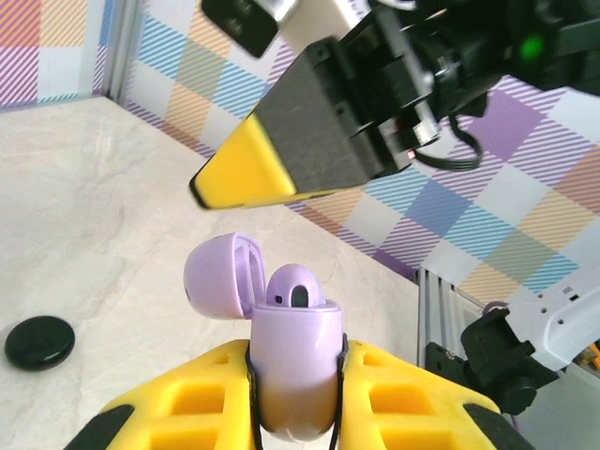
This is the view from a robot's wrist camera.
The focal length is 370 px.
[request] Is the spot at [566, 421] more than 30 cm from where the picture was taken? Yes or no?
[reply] yes
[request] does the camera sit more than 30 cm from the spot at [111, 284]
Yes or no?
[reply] yes
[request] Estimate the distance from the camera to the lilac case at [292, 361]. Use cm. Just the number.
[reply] 7.2
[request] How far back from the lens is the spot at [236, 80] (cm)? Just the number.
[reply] 70.1
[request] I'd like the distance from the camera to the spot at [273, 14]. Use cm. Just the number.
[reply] 17.6
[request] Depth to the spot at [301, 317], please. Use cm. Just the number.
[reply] 7.3
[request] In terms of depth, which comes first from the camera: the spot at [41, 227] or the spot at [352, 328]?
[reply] spot at [41, 227]
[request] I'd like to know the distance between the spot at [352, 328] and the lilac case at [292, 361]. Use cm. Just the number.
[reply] 46.1
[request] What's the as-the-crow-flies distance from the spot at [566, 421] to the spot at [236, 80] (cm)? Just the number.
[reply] 79.6
